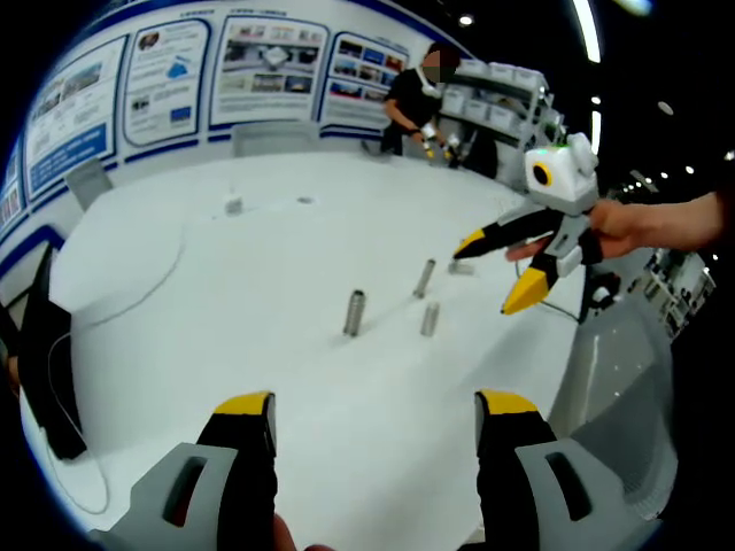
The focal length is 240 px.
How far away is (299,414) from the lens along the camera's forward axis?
18.0 cm

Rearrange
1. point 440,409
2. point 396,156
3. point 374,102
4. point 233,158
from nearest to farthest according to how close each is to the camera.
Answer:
point 440,409 < point 233,158 < point 396,156 < point 374,102

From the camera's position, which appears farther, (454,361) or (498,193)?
(498,193)

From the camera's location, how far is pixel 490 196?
3.391ft

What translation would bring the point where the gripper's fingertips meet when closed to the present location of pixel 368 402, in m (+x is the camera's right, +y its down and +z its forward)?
(-0.006, 0.052, 0.087)

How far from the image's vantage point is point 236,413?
74 mm

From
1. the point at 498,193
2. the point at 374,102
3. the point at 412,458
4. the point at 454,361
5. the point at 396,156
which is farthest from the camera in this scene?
the point at 374,102

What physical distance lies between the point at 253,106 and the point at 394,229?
1.957 meters

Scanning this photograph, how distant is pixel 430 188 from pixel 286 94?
175.4 cm

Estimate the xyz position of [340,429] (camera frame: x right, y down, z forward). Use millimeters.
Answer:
(-26, 126, 178)

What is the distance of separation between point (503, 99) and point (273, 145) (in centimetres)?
368.3

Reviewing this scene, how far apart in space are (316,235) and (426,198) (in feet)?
1.477

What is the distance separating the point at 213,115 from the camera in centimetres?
129.1

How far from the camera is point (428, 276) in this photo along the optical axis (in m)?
0.311

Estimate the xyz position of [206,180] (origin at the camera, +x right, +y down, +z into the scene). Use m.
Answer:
(-0.494, -0.299, 0.561)

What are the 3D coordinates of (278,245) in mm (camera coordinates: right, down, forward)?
(-148, -57, 367)

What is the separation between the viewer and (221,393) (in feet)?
0.568

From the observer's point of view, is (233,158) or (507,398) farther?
(233,158)

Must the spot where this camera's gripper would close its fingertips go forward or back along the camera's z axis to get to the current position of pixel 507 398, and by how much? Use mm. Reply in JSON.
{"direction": "back", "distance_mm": 28}

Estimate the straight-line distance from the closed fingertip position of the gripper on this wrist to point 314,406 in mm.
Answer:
105

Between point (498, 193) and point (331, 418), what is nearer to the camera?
point (331, 418)

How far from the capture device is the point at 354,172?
2.656 ft

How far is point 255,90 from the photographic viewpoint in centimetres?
136.9

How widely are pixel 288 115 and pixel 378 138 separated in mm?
1121

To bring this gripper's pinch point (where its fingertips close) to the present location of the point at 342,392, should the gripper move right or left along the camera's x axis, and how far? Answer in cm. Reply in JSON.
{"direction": "left", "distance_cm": 3.0}

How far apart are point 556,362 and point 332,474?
33.6 cm

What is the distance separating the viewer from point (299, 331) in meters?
0.251
